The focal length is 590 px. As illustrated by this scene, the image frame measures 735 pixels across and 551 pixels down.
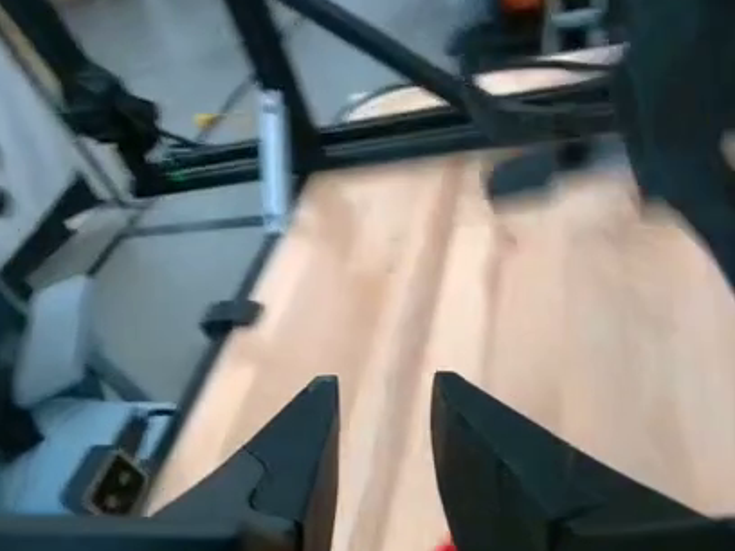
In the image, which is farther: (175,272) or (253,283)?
(175,272)

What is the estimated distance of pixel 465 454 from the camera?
0.085 meters

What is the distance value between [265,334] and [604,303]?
0.887 ft

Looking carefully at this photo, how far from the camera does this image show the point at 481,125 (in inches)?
23.98

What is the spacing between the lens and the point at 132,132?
0.715 metres

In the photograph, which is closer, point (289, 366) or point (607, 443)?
point (607, 443)

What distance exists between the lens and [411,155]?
64.6 cm

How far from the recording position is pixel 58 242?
2.454 meters

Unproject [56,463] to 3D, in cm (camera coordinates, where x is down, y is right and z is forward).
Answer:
(24.0, -39.6, 70.2)

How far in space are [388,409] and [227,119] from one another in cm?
276.2

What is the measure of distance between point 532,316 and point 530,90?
315 millimetres

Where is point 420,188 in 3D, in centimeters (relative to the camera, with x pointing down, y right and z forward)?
(-8.8, 5.2, 60.0)

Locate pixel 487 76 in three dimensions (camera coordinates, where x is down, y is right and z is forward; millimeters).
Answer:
(-238, 142, 719)

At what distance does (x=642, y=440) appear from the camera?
1.121 ft

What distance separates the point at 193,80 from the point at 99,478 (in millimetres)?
3386

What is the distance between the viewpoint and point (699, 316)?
393 mm

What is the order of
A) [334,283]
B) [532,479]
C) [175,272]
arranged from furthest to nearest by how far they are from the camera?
[175,272], [334,283], [532,479]

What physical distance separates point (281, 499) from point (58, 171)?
2.764 meters

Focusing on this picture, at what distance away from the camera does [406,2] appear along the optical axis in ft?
10.535

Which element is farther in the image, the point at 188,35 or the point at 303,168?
the point at 188,35

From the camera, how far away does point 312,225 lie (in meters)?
0.609

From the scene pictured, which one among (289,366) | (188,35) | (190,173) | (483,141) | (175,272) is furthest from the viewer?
(188,35)

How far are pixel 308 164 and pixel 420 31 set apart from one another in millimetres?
2406
